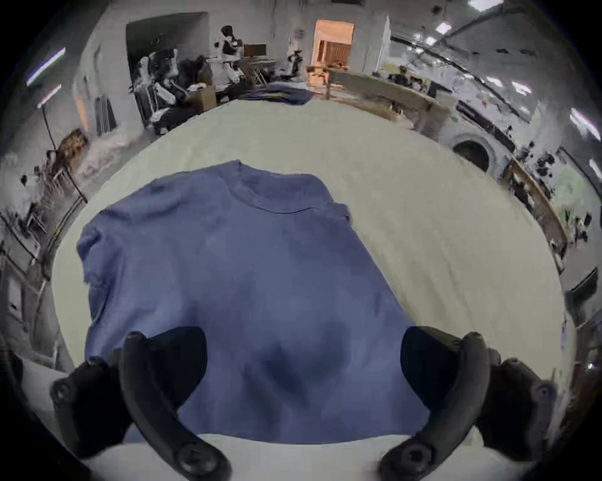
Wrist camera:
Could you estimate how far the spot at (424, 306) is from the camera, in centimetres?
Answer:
17 cm
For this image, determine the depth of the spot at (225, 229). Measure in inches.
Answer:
8 in
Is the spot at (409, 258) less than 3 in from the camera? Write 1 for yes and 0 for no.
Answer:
0
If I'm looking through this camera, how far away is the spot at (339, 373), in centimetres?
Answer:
13 cm
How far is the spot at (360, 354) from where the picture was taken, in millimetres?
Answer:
133 mm
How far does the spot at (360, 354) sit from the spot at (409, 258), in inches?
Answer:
5 in
